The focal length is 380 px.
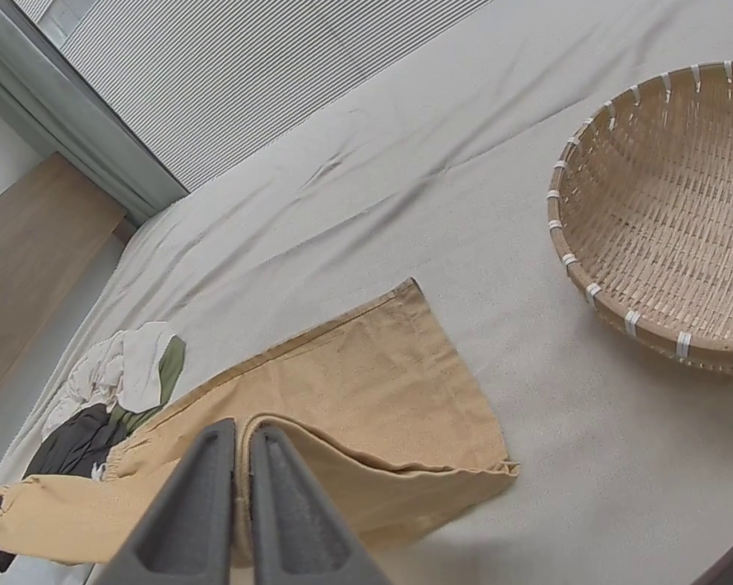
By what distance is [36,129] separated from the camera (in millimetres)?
972

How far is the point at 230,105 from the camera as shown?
1.158 m

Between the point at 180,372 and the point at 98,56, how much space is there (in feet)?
4.046

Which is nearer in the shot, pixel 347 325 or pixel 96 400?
pixel 347 325

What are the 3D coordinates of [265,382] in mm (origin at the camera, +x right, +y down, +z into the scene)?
(-118, 112, 458)

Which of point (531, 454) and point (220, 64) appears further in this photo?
point (220, 64)

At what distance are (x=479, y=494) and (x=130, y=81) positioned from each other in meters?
1.489

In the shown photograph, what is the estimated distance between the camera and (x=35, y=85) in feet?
2.792

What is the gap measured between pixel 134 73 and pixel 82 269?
0.737 metres

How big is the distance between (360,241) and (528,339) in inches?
10.82

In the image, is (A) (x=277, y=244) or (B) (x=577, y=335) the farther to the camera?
(A) (x=277, y=244)

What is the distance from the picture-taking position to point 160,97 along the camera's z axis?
1.113 m

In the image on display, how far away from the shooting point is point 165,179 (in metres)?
1.246

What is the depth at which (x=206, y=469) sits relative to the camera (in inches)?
2.88

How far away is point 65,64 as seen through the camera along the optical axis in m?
0.941

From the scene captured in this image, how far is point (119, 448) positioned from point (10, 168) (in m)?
1.212

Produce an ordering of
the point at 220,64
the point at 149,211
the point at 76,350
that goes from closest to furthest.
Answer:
the point at 76,350, the point at 220,64, the point at 149,211

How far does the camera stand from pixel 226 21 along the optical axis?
0.975m

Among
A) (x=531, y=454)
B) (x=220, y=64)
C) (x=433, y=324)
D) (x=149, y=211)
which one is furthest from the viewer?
(x=149, y=211)

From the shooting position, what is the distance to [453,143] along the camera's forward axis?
1.873ft

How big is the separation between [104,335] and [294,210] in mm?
573

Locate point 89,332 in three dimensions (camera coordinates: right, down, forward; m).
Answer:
(-0.731, 0.136, 0.868)

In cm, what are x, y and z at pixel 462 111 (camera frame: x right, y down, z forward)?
(17.5, -29.2, 61.9)
